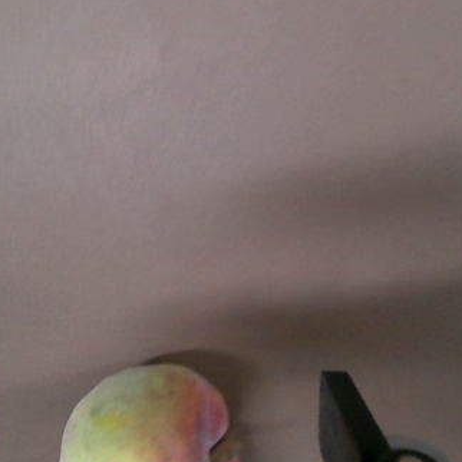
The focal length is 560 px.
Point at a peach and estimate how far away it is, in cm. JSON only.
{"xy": [148, 445], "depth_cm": 20.3}
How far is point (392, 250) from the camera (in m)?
0.24
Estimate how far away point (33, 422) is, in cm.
28.0
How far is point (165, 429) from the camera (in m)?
0.21
